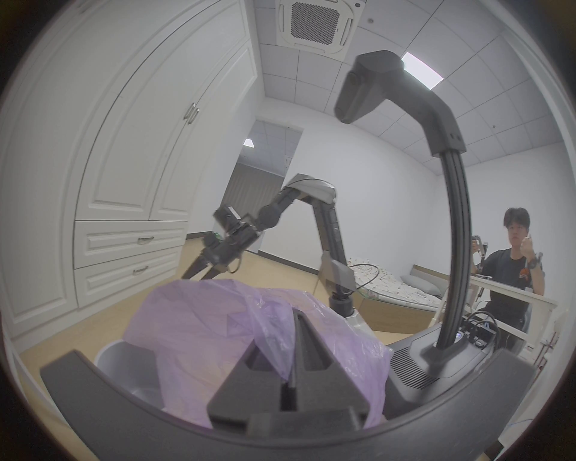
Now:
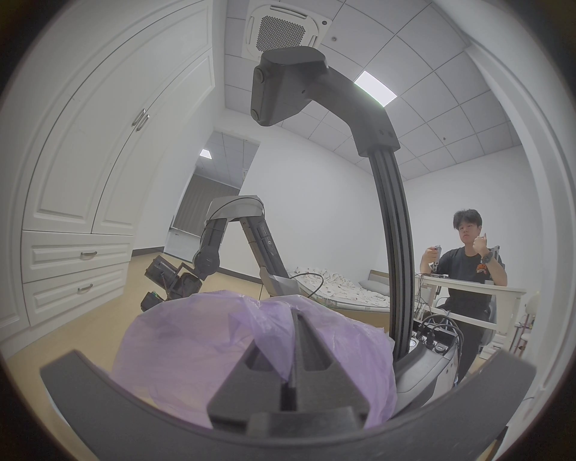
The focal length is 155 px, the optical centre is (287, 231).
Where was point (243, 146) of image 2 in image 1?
[285, 134]
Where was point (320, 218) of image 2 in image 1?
[365, 207]
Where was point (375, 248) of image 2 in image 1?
[421, 242]
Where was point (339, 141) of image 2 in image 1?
[385, 126]
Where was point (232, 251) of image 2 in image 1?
[276, 237]
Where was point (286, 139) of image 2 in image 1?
[330, 125]
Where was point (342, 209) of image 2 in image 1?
[388, 198]
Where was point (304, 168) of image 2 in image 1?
[350, 155]
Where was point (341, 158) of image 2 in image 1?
[388, 144]
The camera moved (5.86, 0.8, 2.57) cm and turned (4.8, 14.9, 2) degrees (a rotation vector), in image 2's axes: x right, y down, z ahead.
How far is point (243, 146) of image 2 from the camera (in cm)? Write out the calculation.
Same point in image 1: (285, 134)
Lens distortion: too large to triangulate
Depth by eye ~ 367.1 cm
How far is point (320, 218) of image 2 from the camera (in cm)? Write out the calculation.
Same point in image 1: (365, 207)
Lens distortion: small
Corrected for the turn = (365, 207) rotated by (-4.8, -14.9, -2) degrees = (318, 220)
Parallax in x = 318 - 320 = -2 px, too small to triangulate
Depth by eye ~ 285.4 cm
